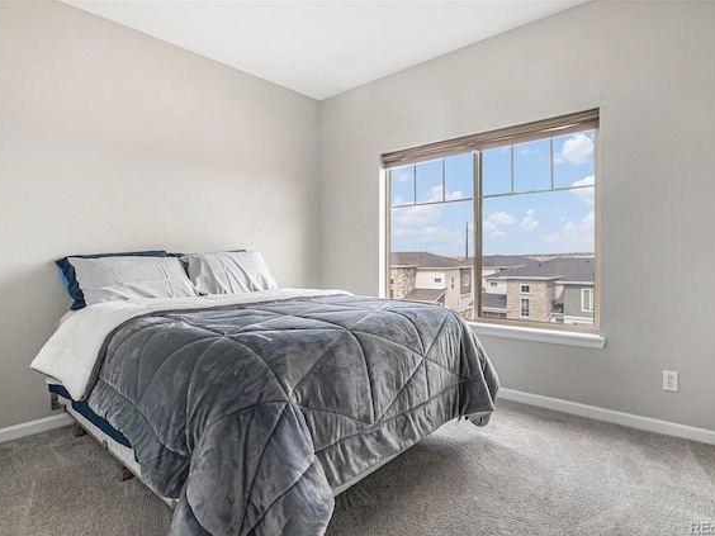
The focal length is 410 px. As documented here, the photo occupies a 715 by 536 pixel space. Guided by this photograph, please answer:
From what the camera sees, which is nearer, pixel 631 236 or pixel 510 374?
pixel 631 236

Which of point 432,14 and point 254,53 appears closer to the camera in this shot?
point 432,14

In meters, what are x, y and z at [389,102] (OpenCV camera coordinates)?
(0.29, -1.46, 3.63)

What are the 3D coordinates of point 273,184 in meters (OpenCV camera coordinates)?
(-0.77, -0.77, 3.81)

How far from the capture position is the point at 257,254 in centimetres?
335

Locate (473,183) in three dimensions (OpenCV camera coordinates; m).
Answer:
(0.92, -0.67, 3.23)

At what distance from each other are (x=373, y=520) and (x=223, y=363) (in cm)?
86

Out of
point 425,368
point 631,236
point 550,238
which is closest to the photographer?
point 425,368

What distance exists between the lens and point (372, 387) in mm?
1559

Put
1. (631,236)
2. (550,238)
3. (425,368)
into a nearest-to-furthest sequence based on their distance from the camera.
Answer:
1. (425,368)
2. (631,236)
3. (550,238)

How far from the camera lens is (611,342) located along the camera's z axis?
2489 millimetres

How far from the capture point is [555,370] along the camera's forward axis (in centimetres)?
270

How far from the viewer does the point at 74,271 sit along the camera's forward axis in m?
2.41

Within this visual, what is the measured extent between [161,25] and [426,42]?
188 centimetres

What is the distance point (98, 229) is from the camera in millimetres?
2730

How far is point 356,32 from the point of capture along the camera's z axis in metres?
2.94

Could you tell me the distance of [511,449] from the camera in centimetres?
213

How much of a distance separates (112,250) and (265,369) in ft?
6.78

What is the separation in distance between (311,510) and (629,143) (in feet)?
8.46

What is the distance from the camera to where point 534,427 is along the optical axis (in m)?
2.41

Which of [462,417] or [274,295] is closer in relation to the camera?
[462,417]

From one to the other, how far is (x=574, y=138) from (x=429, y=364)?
1951mm

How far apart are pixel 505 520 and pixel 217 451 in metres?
1.13
